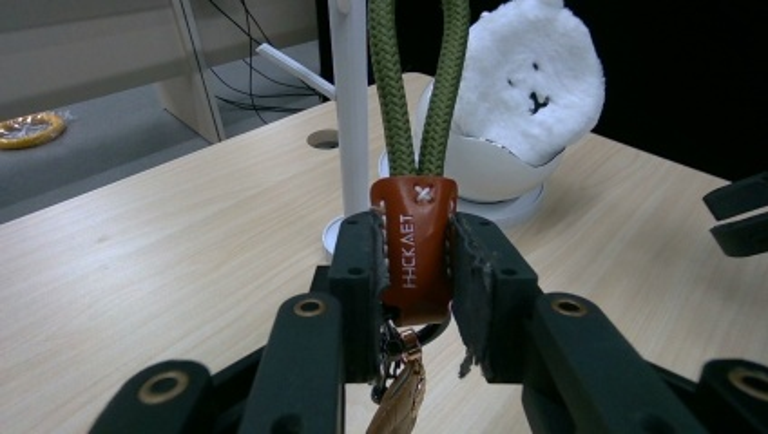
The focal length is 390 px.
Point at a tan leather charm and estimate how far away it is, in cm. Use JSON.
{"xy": [413, 199], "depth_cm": 9.3}
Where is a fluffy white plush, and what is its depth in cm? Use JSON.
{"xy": [531, 91], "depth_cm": 31.6}
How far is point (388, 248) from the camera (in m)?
0.093
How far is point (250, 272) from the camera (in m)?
0.312
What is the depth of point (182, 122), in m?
1.866
